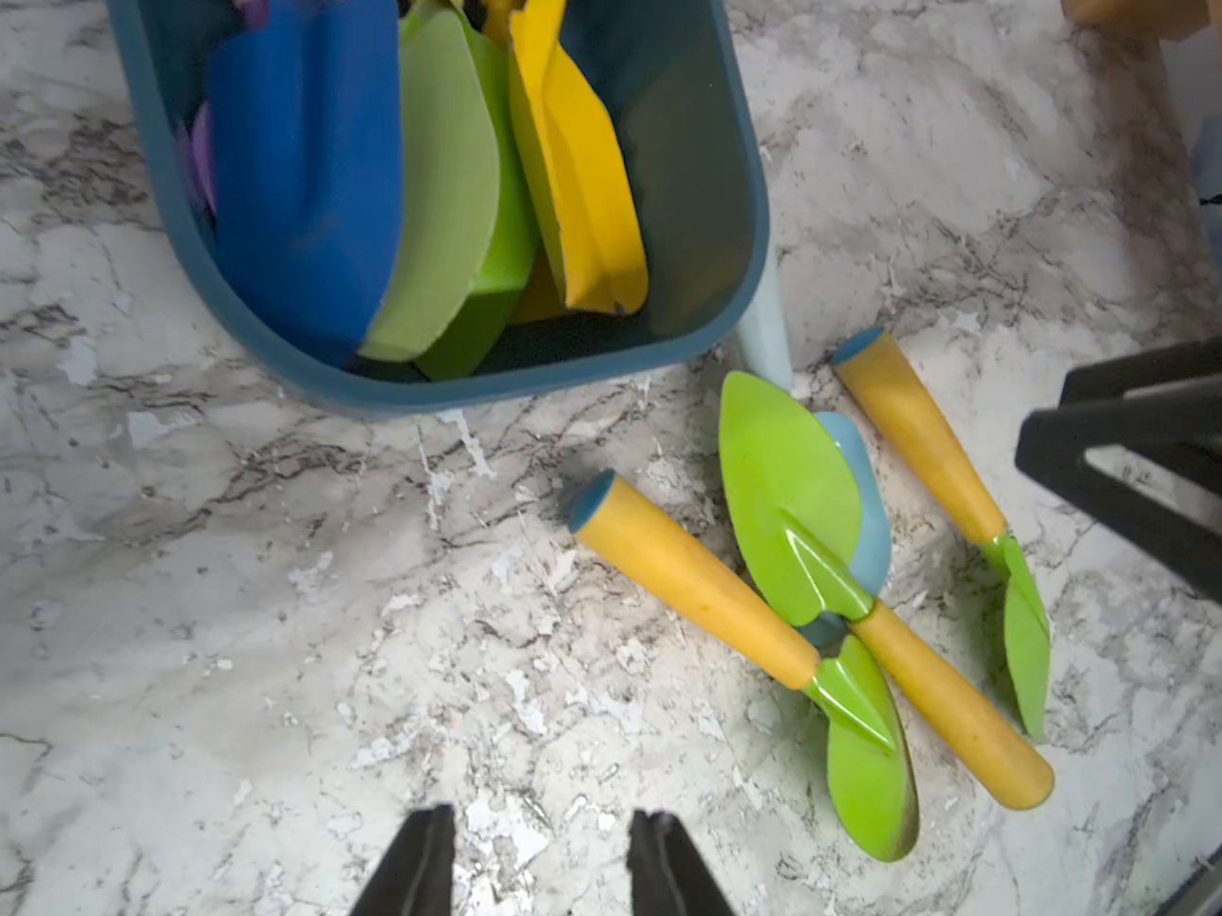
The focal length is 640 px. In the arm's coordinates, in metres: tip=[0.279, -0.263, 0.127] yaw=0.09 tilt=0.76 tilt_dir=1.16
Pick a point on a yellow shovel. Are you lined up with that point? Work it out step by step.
Yellow shovel: at (565, 140)
Where the gripper would land if it went straight down: (382, 719)
Gap right in the image ≈ 0.047 m
Gap up in the image ≈ 0.180 m
Image right, in the arm's axes = (cos(yaw), sin(yaw)) = (cos(0.09), sin(0.09)) = (0.996, 0.090)
Image up, in the arm's axes = (-sin(yaw), cos(yaw)) = (-0.090, 0.996)
Move = gap right * image right + gap up * image up = 0.047 * (0.996, 0.090) + 0.180 * (-0.090, 0.996) = (0.031, 0.184) m
New position = tip + move = (0.279, -0.263) + (0.031, 0.184) = (0.310, -0.079) m
Length of the move = sqrt(0.031^2 + 0.184^2) = 0.187 m
Lined up (within 0.02 m)? 0.187 >= 0.02, so no
